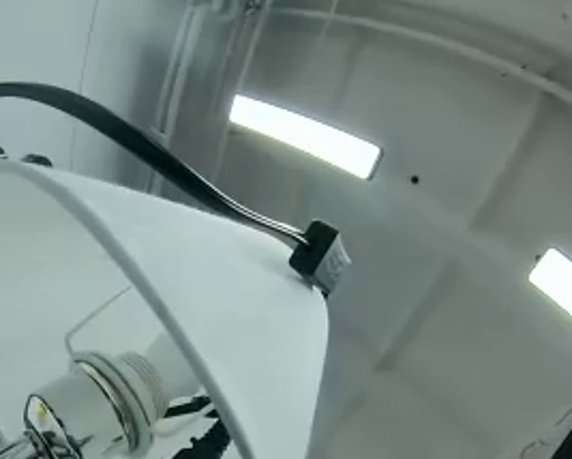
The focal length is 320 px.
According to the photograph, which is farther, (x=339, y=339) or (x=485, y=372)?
(x=339, y=339)

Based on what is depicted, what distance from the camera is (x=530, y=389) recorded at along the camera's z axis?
6.358 ft

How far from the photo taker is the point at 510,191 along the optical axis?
2.107 metres

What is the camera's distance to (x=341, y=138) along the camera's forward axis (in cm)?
194.9

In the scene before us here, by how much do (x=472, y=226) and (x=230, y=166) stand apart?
250.0 centimetres

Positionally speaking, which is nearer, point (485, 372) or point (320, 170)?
point (485, 372)

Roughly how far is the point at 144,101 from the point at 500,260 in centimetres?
339.4

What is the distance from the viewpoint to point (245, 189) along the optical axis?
11.846 feet

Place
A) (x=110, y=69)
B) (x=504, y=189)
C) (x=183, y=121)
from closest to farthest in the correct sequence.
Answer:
(x=504, y=189) < (x=110, y=69) < (x=183, y=121)

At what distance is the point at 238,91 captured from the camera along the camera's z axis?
264.9 cm

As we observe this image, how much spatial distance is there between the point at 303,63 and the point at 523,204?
2184 millimetres

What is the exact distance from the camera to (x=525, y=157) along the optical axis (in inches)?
80.12

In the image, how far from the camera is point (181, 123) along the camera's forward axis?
135.19 inches

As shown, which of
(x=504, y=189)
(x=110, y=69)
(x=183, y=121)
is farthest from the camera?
(x=183, y=121)

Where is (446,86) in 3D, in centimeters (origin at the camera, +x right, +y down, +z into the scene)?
(115.4, -110.8, 235.2)

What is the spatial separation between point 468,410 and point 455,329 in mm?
740

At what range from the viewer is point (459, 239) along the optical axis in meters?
2.342

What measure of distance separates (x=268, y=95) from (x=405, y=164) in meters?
1.530

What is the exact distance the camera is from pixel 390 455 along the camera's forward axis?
103.47 inches

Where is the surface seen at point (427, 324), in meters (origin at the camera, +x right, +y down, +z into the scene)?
(1.189, 0.736, 2.502)

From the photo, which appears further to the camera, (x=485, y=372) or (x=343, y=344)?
(x=343, y=344)

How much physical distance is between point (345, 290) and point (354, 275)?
0.173 m

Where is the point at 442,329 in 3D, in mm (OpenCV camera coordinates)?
(1291, 747, 2421)
